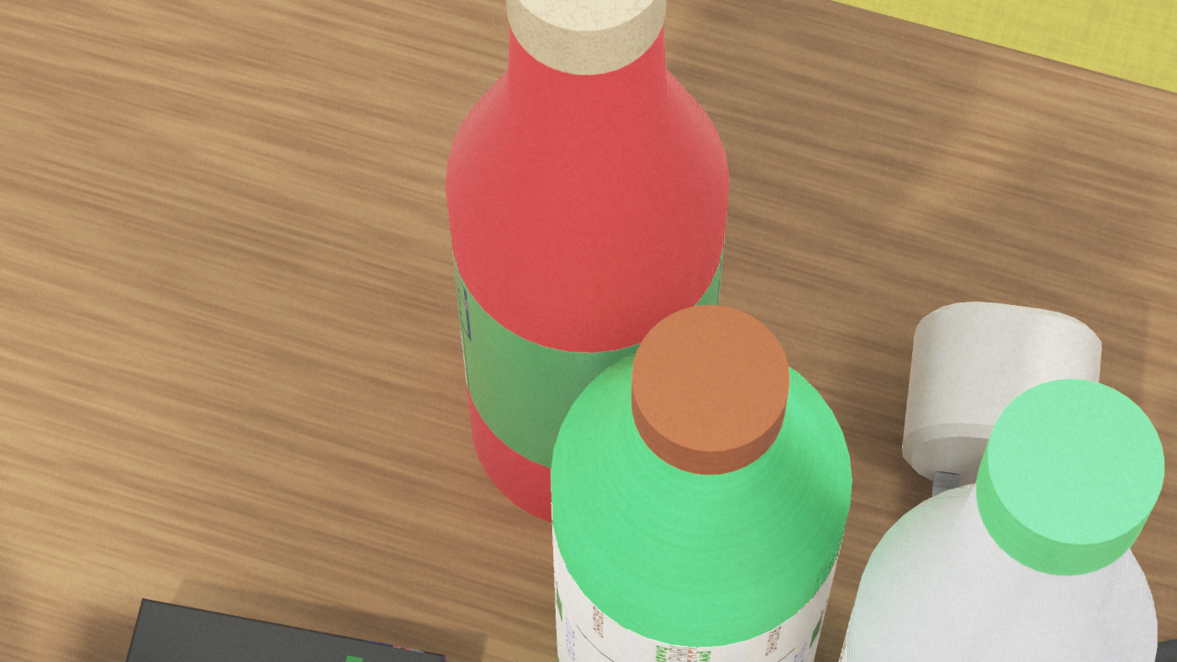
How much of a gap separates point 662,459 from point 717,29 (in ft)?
0.827

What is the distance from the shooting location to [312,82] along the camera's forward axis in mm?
794

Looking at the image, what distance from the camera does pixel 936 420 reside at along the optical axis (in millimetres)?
716

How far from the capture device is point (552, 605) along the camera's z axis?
737 mm

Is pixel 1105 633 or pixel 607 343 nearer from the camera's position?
pixel 1105 633

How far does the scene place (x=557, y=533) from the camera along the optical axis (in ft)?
2.033

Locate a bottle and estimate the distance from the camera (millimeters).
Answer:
(575, 222), 598 millimeters

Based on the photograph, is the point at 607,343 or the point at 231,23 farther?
the point at 231,23

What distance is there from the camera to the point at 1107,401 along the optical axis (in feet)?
1.671

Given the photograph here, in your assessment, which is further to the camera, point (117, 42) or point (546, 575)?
point (117, 42)

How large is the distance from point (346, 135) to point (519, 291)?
0.596ft

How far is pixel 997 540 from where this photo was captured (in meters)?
0.516

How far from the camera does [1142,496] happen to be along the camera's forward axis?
50.3cm

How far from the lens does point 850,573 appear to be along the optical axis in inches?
29.13

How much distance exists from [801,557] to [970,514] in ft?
0.252

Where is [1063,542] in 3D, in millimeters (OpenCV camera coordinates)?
(80, 35, 500)

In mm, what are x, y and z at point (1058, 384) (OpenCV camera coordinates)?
(81, 9, 511)

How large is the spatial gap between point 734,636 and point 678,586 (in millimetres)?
25
